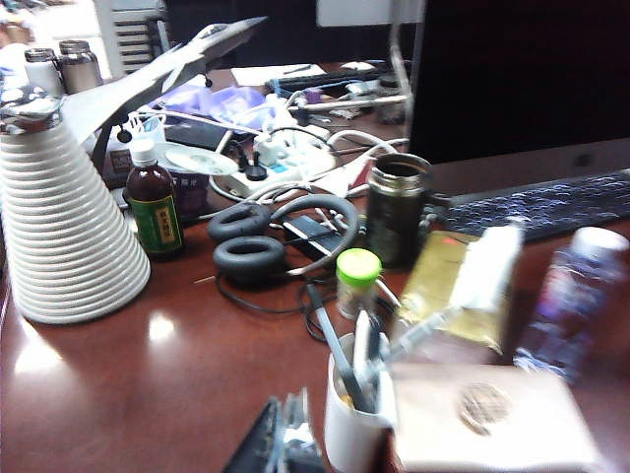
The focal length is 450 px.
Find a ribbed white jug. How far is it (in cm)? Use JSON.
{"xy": [59, 232], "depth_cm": 52.1}
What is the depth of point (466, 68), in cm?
57.1
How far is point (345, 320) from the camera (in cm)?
56.8
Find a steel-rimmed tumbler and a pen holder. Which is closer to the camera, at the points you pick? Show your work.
Steel-rimmed tumbler: at (396, 209), depth: about 58.5 cm
Pen holder: at (354, 425), depth: about 36.7 cm
Depths: 36.7 < 58.5
Answer: pen holder
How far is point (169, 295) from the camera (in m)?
0.610
